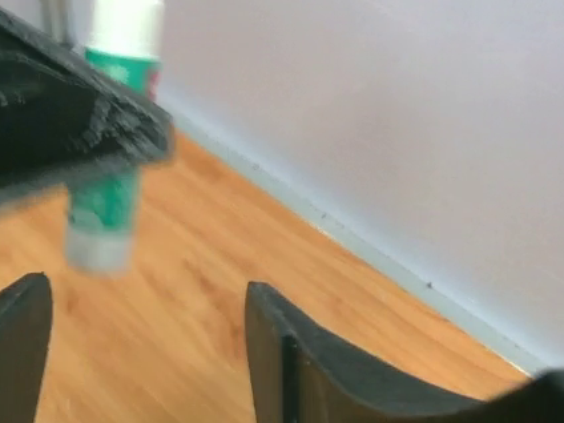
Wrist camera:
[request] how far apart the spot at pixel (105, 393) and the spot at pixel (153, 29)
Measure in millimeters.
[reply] about 408 mm
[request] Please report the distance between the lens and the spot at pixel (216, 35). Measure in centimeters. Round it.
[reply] about 60 cm
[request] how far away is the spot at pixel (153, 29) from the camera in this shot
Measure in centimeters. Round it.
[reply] about 14 cm
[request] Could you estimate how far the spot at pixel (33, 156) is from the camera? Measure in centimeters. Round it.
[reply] about 12 cm
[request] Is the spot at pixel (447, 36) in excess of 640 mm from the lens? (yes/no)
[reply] no
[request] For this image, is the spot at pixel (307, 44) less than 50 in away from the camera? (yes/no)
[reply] yes
